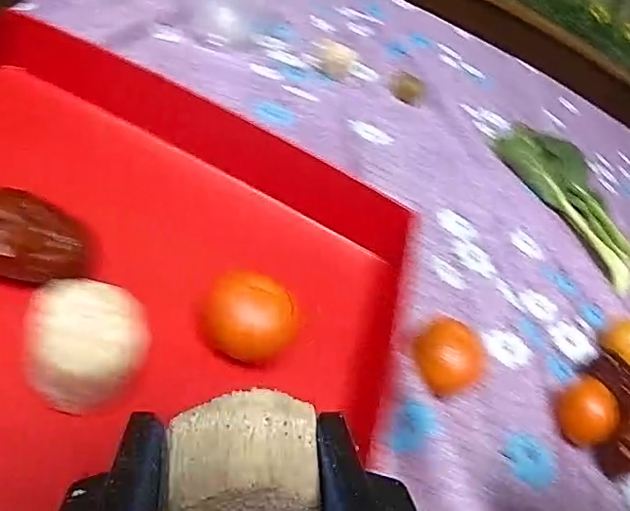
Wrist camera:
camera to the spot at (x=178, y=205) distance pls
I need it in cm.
25.6 cm

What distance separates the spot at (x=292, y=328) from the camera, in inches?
8.2 in

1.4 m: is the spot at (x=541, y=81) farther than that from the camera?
No

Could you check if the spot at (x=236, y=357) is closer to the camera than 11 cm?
No

